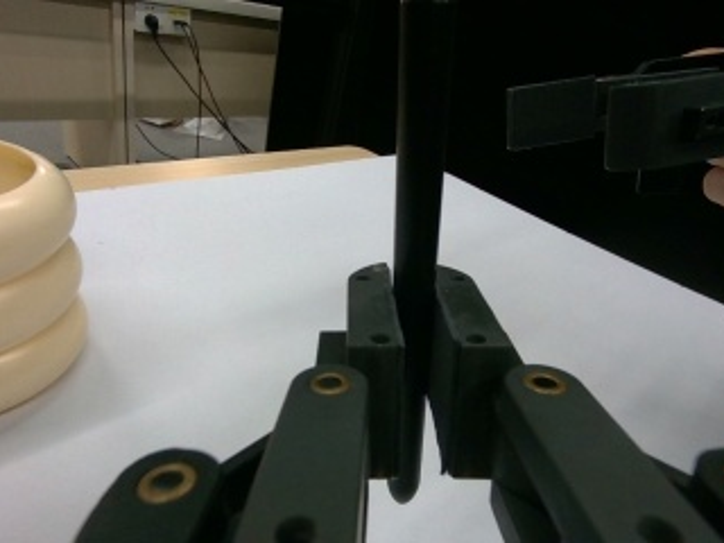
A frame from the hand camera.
nearer to lens (the surface at (x=134, y=150) / the surface at (x=98, y=191)) - The surface at (x=98, y=191)
viewer distance to the surface at (x=188, y=145) - 222.6 centimetres
relative depth the surface at (x=127, y=256) wrt the surface at (x=453, y=390) - 26.2 centimetres
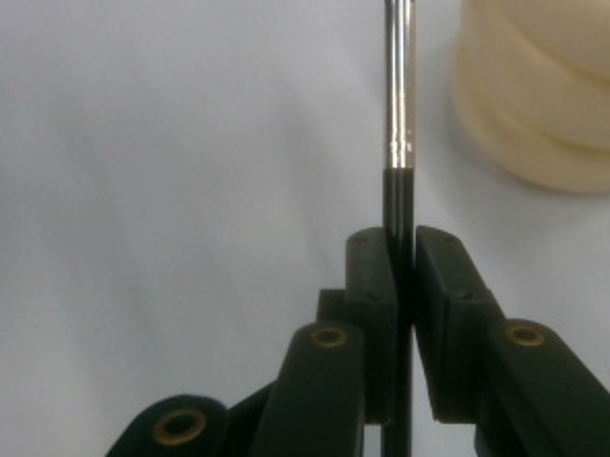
nearer to lens (the surface at (x=112, y=52) / the surface at (x=158, y=201)) - The surface at (x=158, y=201)
viewer distance to the surface at (x=356, y=42) - 21.8 centimetres
relative depth the surface at (x=218, y=56) wrt the surface at (x=174, y=321) - 4.2 centimetres
